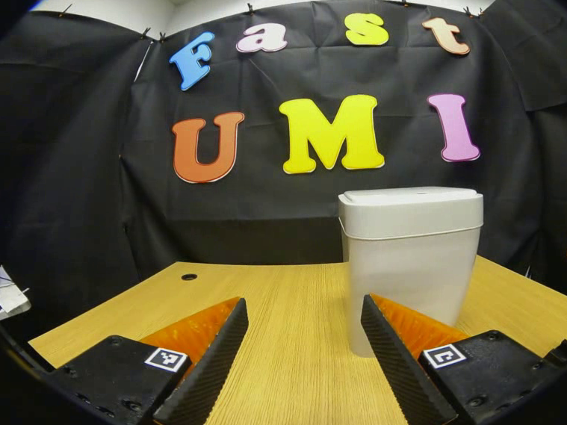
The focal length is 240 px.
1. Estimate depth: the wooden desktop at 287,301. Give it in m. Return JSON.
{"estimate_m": 0.495}
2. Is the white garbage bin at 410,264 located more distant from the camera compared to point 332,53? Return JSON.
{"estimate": false}
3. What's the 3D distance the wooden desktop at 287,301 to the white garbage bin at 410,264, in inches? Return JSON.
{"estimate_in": 13.0}
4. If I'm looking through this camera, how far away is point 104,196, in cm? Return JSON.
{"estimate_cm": 72.3}
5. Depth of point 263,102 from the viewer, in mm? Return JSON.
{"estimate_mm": 745}
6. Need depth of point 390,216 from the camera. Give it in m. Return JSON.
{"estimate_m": 0.231}
